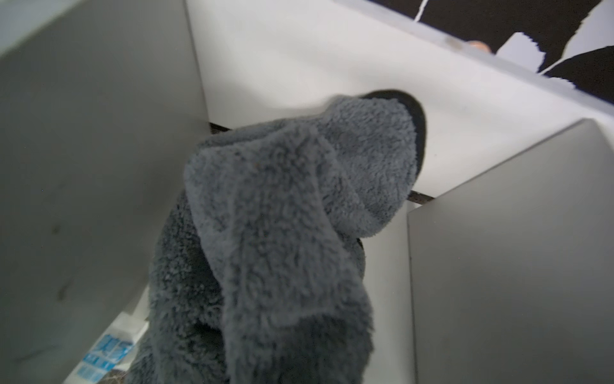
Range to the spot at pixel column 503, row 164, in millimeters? approximately 117 millimeters
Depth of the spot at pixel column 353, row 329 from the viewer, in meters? approximately 0.054 meters
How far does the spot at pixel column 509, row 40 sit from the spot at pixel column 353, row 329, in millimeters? approximately 405 millimeters
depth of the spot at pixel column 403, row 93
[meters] approximately 0.097 meters
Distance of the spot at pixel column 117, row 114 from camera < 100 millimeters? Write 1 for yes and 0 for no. 1
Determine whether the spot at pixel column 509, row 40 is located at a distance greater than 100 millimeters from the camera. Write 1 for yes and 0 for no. 1
